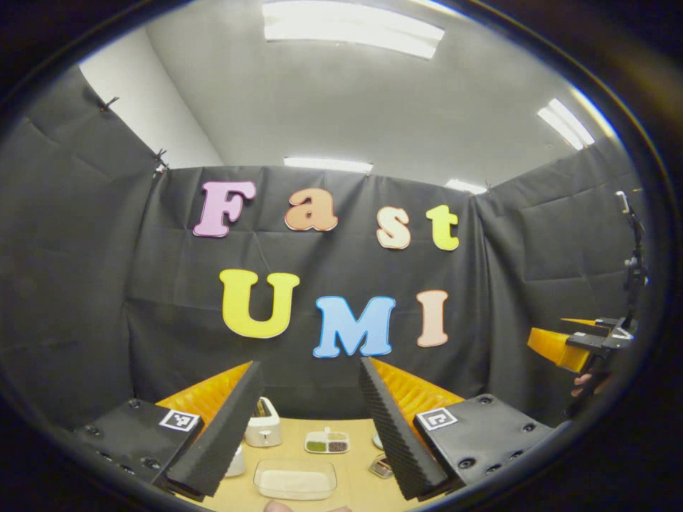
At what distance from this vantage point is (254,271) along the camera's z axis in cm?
95.2

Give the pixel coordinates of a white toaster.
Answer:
(263, 430)

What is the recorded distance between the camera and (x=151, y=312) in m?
0.76

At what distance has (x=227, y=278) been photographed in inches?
35.82

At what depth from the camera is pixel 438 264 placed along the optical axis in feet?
3.47

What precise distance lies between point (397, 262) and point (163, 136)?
8.051ft

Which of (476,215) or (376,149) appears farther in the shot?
(376,149)

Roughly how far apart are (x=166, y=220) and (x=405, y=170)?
3.07 metres

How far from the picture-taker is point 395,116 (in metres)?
2.03

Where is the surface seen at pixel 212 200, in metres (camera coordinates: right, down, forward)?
(-0.662, -0.335, 1.013)

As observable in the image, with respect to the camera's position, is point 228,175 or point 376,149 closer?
point 228,175

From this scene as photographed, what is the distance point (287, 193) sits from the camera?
1103 mm

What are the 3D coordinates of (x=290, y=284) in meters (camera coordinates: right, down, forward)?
(-0.218, 0.138, 0.955)

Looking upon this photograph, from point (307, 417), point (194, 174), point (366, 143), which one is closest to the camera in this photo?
point (307, 417)

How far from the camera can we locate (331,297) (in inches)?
38.07

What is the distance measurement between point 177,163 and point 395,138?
100.88 inches

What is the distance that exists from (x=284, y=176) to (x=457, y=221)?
0.99 meters

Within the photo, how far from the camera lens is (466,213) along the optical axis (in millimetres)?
1167
